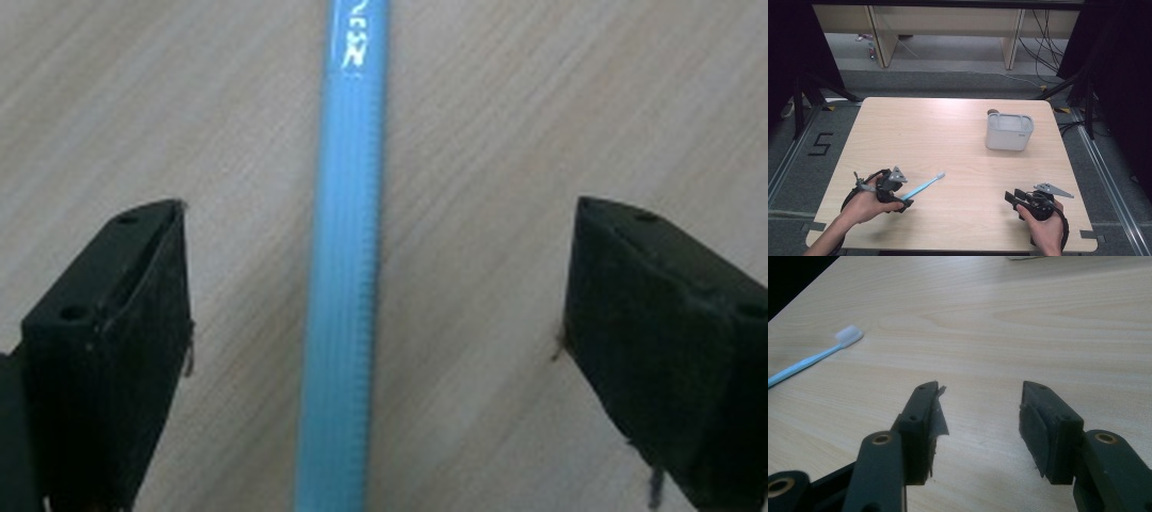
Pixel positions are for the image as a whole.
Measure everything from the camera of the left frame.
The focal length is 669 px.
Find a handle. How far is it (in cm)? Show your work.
Position in the image: (345, 244)
Edges: (317, 178), (378, 182)
Size in the image = sqrt((378 - 317)^2 + (182 - 178)^2) = 61 px
Actual size: about 1.2 cm
Depth = focal length * actual size / size in the image = 669 * 1.2 / 61 = 13.2 cm
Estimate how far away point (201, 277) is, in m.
0.135
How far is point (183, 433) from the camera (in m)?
0.129
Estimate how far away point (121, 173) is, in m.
0.139
